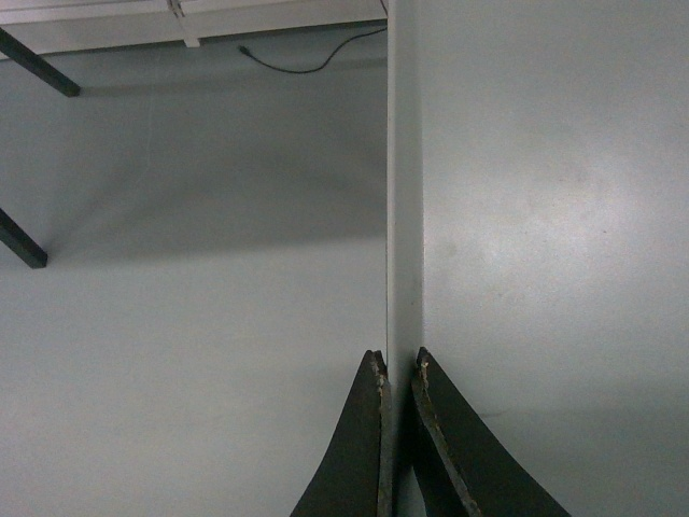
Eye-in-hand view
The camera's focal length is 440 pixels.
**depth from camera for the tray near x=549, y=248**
The tray near x=549, y=248 sits about 11.2 cm away.

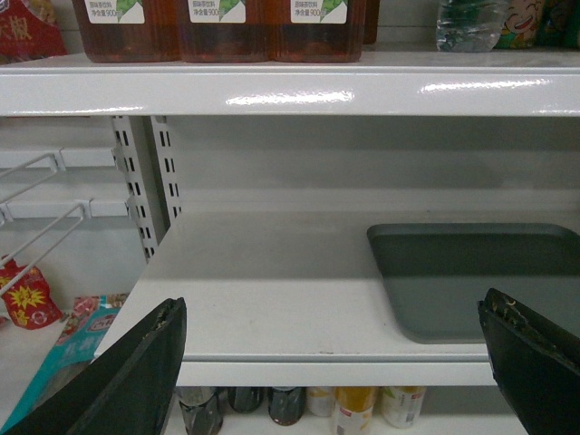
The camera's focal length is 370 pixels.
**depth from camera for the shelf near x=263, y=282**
The shelf near x=263, y=282 sits about 50.8 cm away.

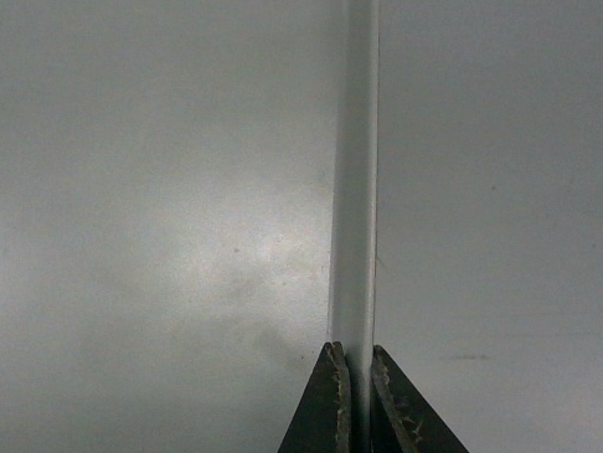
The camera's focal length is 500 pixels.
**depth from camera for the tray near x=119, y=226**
The tray near x=119, y=226 sits about 12.3 cm away.

